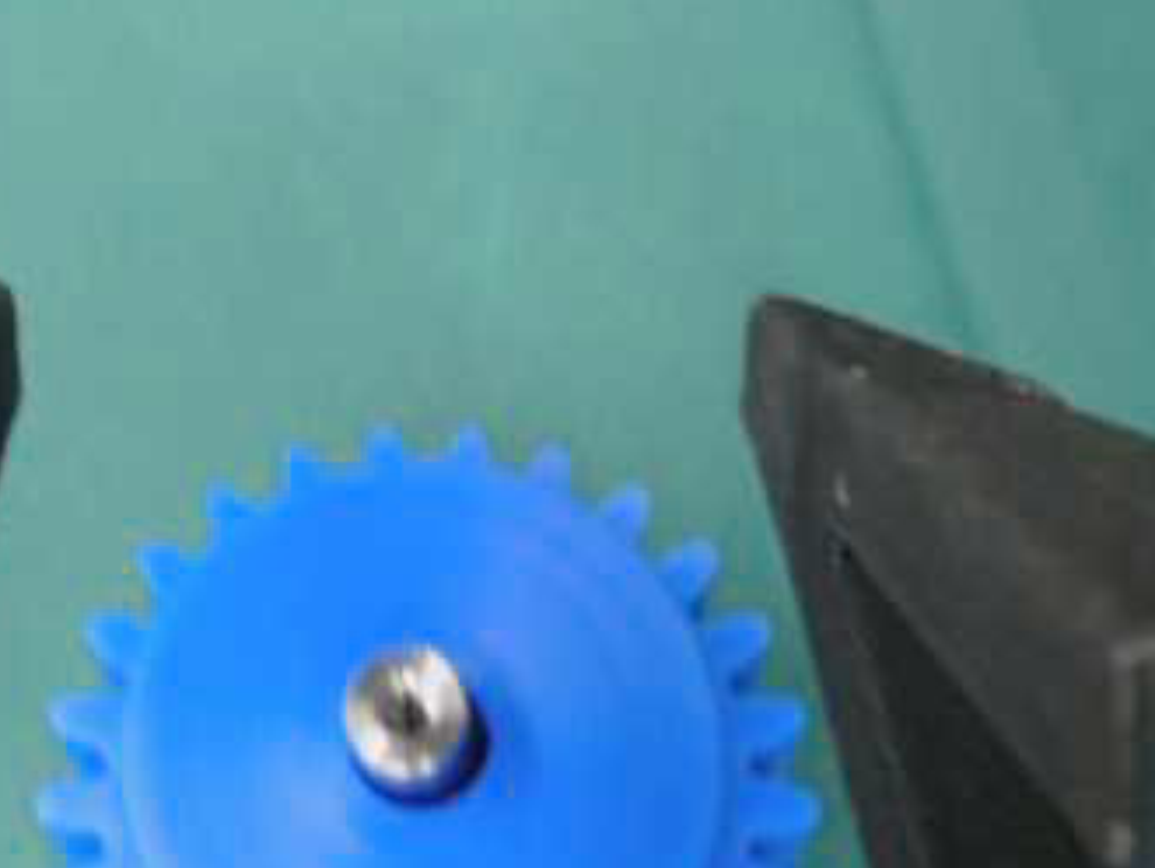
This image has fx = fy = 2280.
What gripper opening do I need for the silvery shaft at (x=411, y=715)?
-> 0.5 inches
i need the depth for the silvery shaft at (x=411, y=715)
A) 5.0 inches
B) 8.5 inches
-> B
